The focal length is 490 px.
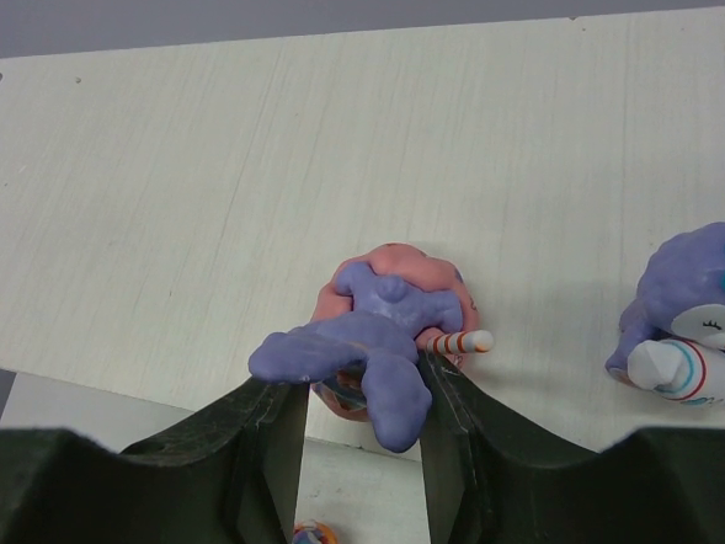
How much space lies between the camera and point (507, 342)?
17.3 cm

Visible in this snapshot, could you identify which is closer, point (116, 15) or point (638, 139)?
point (638, 139)

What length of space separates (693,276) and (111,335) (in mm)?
224

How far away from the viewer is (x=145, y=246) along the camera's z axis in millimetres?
234

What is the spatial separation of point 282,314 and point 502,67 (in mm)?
145

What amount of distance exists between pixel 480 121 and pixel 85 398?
0.629 m

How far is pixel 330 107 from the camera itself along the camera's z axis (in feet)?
0.763

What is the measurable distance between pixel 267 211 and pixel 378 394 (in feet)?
0.428

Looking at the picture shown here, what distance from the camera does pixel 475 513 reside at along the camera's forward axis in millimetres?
67

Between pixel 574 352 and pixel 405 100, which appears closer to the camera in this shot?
pixel 574 352

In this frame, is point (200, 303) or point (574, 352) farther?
point (200, 303)

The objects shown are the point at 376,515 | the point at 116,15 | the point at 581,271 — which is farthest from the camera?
the point at 116,15

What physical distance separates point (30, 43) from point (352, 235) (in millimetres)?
636

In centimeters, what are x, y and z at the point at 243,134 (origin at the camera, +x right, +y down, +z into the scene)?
(-6.0, -6.9, 24.2)

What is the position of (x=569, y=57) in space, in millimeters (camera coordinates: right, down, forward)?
(89, -93, 207)

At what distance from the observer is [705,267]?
11.5 cm

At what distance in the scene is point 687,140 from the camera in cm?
18.0

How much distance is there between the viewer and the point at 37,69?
312mm

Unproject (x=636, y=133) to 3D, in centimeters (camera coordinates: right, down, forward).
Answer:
(10.7, -5.4, 18.6)

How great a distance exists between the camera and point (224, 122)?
0.815 feet

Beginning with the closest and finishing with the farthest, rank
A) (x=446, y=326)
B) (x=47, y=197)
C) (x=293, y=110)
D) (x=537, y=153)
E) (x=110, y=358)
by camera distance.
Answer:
(x=446, y=326)
(x=537, y=153)
(x=110, y=358)
(x=293, y=110)
(x=47, y=197)

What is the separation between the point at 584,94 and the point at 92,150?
0.830ft

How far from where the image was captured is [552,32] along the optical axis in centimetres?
21.3
